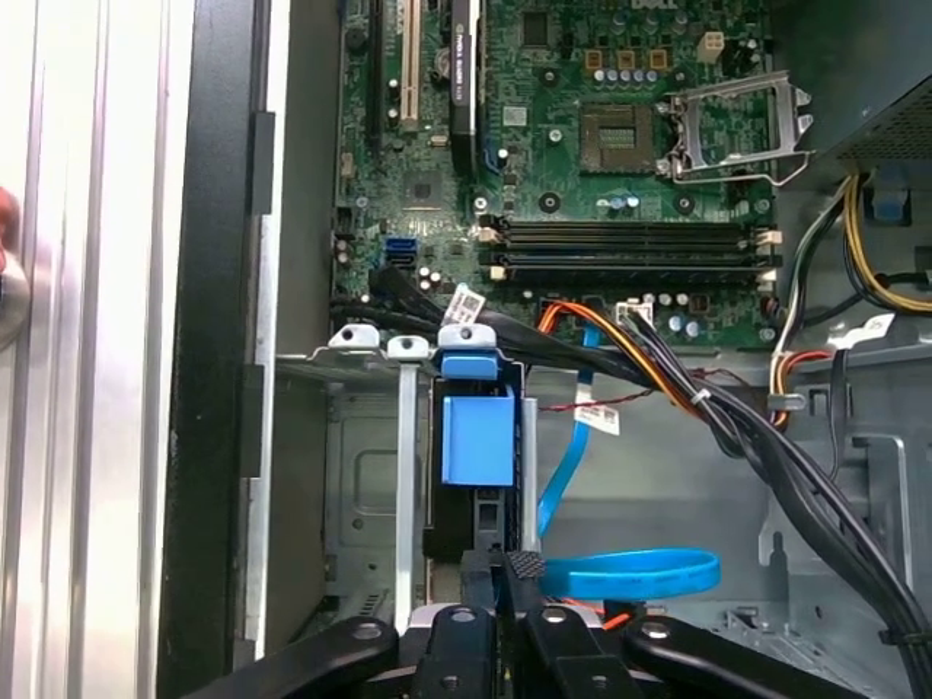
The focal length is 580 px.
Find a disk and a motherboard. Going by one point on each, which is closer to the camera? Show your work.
Disk: pixel (476, 439), depth ≈ 17.3 cm
Motherboard: pixel (583, 131), depth ≈ 32.5 cm
Comparison: 17.3 < 32.5
Closer to the camera: disk
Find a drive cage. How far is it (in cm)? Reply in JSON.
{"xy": [408, 481], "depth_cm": 17.5}
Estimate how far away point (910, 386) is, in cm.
21.8
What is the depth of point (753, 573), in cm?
31.8
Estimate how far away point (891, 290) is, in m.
0.323
